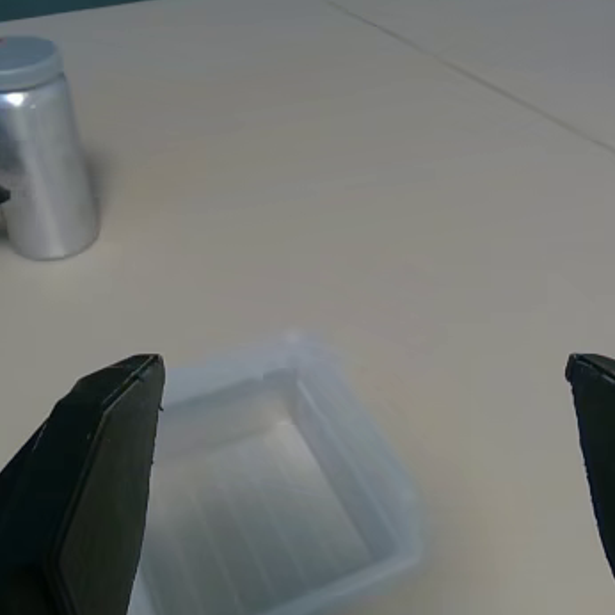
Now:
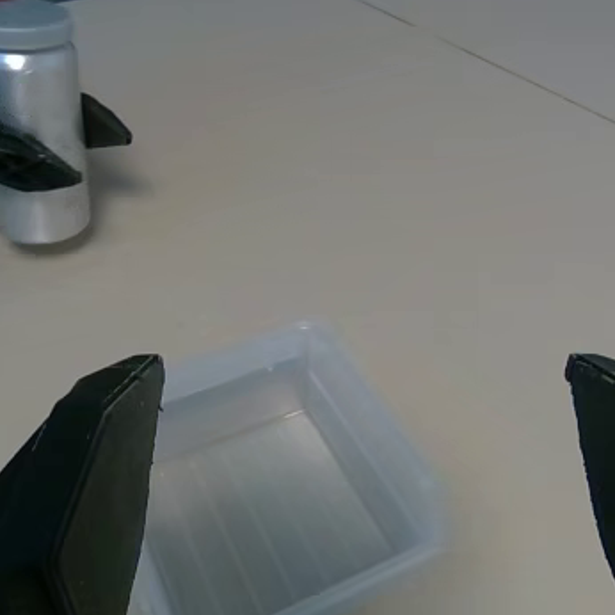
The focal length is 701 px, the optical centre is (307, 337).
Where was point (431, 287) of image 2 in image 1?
[421, 302]
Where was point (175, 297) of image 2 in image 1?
[169, 306]
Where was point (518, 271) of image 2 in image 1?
[506, 289]
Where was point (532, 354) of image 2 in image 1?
[517, 371]
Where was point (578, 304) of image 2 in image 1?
[564, 323]
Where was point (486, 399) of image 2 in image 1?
[470, 413]
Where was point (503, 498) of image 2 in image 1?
[484, 511]
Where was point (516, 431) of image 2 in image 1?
[499, 445]
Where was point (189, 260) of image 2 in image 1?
[185, 270]
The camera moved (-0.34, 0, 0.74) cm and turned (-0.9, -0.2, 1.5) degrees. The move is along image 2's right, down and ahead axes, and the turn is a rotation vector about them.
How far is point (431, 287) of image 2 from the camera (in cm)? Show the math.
Match in image 1: (421, 302)
Lens distortion: small
Without the rotation = (421, 302) rotated by (0.9, 0.2, -1.5) degrees = (423, 288)
Parallax in x = 423 - 431 = -8 px, too small to triangulate
Estimated depth ≈ 38.8 cm
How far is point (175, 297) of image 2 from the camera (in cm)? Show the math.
Match in image 1: (169, 306)
Lens distortion: small
Without the rotation = (169, 306) rotated by (0.9, 0.2, -1.5) degrees = (171, 299)
Parallax in x = 171 - 175 = -4 px, too small to triangulate
Estimated depth ≈ 38.2 cm
